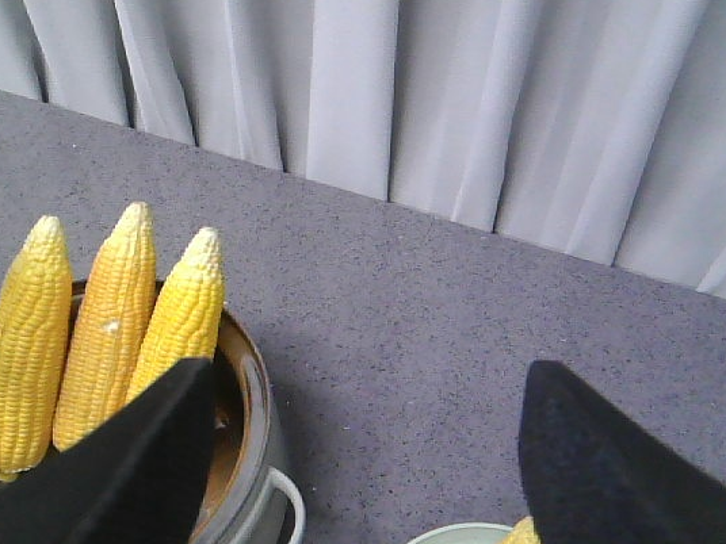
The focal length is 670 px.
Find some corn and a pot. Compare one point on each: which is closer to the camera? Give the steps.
Corn: at (111, 322), depth ≈ 44.5 cm
Pot: at (251, 489), depth ≈ 38.8 cm
Comparison: 38.8 < 44.5
Closer to the camera: pot
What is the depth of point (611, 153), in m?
0.611
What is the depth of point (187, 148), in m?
0.817
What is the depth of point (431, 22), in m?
0.608
